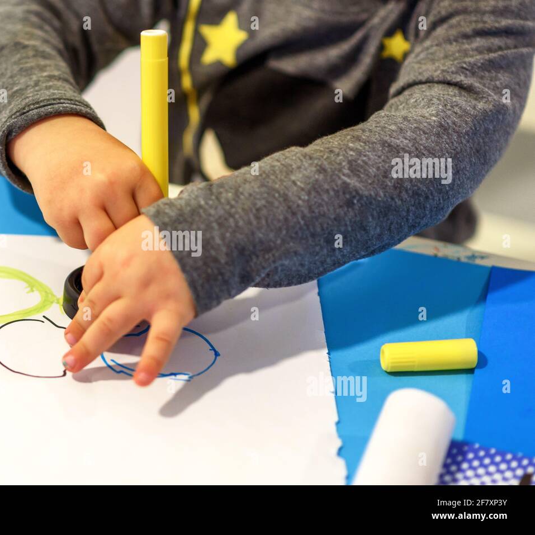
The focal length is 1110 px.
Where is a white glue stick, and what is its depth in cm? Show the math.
Pixel: (407, 440)
Edge pixels: (377, 484), (438, 397)
Apparent size = sqrt((438 - 377)**2 + (484 - 397)**2) = 106 px
Actual size ~ 5.4 cm
Depth = focal length * actual size / apparent size = 1110 * 5.4 / 106 = 56.5 cm
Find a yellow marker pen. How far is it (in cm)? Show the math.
Pixel: (154, 105)
Edge pixels: (152, 29), (164, 195)
Apparent size = sqrt((164 - 152)**2 + (195 - 29)**2) = 166 px
Actual size ~ 9.4 cm
Depth = focal length * actual size / apparent size = 1110 * 9.4 / 166 = 62.9 cm
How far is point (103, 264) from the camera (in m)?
0.620
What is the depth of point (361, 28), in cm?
83.5
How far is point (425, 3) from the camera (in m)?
0.785
